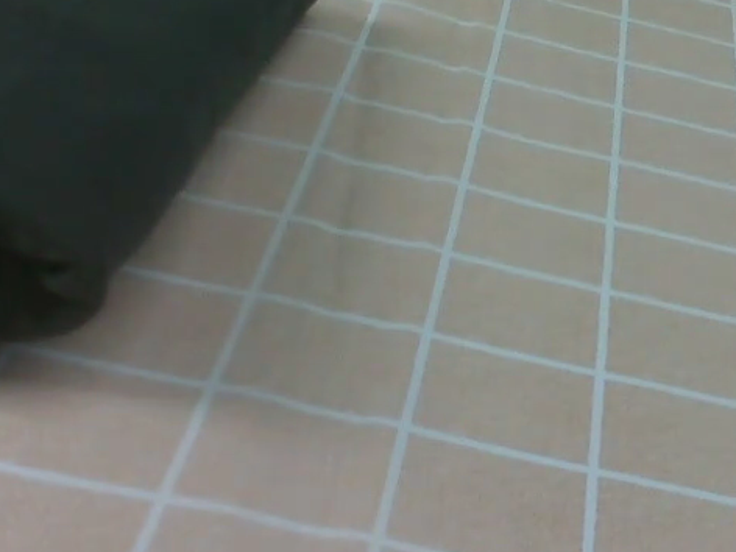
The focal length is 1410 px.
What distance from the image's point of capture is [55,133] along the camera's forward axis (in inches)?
14.09

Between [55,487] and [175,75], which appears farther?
[175,75]

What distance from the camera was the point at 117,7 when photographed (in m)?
0.42

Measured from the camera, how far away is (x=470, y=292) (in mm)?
400

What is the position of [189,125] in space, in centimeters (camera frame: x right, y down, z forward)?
(-4.9, -4.2, 40.6)

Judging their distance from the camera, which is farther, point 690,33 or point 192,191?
point 690,33

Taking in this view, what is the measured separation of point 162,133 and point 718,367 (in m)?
0.16

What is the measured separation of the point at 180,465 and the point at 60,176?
0.240 feet

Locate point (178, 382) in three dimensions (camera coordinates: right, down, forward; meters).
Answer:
(-0.045, 0.026, 0.354)

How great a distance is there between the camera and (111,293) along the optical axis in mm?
380

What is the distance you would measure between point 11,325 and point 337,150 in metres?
0.14

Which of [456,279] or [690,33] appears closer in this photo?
[456,279]

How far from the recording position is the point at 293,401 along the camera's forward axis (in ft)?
1.16

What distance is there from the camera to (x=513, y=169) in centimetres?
45.9

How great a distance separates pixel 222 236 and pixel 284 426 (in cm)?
8.0

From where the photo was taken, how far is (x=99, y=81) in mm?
386

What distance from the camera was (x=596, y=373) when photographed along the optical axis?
0.38 metres

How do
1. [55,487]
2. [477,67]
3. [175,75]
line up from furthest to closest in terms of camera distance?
[477,67] → [175,75] → [55,487]

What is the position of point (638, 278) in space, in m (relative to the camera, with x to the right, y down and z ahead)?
(0.080, 0.001, 0.416)

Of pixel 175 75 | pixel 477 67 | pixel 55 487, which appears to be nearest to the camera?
pixel 55 487

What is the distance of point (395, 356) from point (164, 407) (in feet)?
0.20

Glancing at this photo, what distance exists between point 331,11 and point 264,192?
0.13 metres

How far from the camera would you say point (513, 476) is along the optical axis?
13.38 inches
